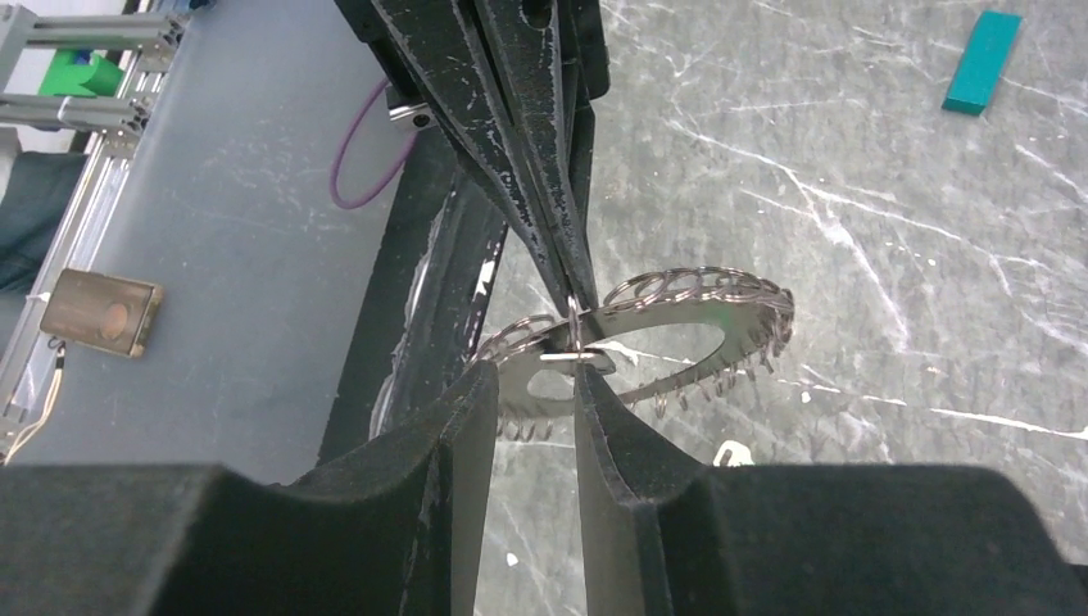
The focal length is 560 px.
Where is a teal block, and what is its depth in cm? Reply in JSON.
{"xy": [987, 50], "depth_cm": 39.8}
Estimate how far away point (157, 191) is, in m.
0.633
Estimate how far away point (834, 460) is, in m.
0.372
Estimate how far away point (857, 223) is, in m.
0.405
